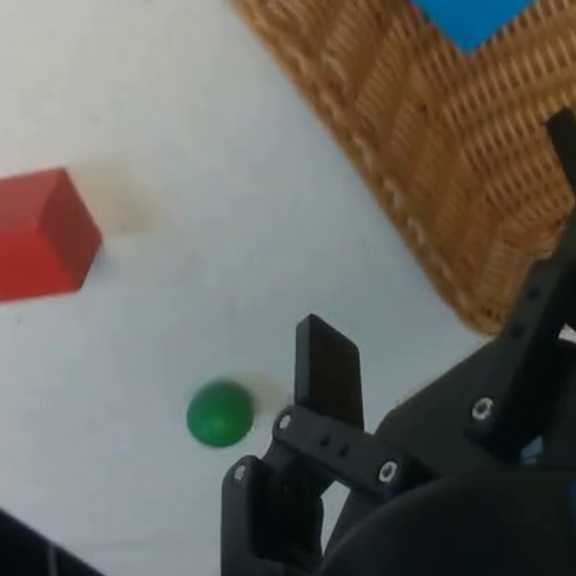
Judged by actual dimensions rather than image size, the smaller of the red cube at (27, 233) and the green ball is the green ball.
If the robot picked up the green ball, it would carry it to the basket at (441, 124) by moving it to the right in the frame.
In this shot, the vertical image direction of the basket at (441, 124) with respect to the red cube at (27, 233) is up.
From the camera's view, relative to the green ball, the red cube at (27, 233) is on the left.
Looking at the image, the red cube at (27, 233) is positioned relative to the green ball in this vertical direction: up.
